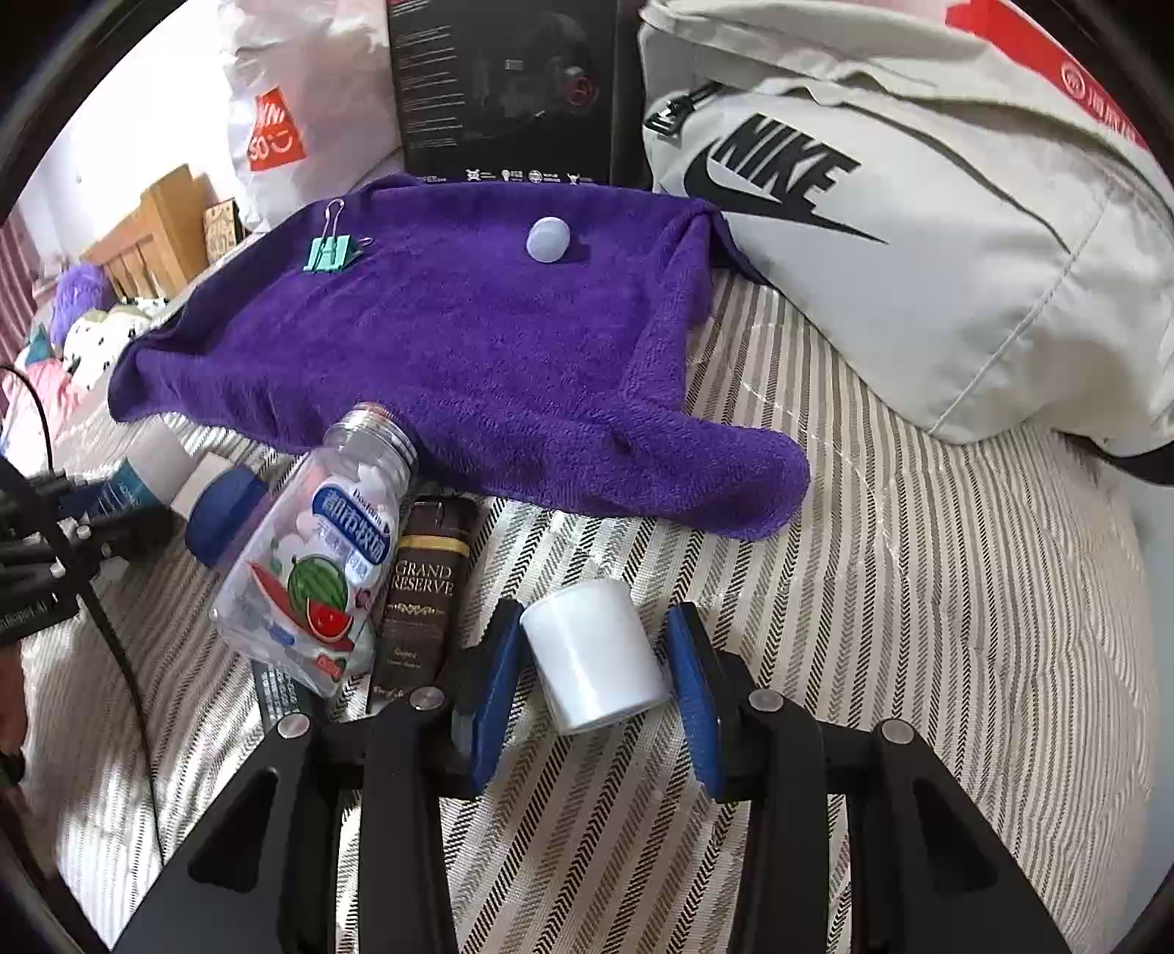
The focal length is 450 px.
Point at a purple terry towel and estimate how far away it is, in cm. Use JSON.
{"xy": [536, 382], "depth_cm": 17.4}
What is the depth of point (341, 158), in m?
0.279
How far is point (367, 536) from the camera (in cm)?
10.8
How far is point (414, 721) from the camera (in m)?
0.067
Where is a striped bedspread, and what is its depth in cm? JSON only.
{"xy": [955, 591], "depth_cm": 12.8}
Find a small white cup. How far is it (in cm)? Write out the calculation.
Location: (593, 654)
Opposite edges: (538, 673), (645, 635)
Size in pixels = √((645 - 538)² + (673 - 635)²) = 114 px
True size ≈ 2.6 cm
Distance from the camera = focal length × true size / size in pixels = 450 × 2.6 / 114 = 10.3 cm
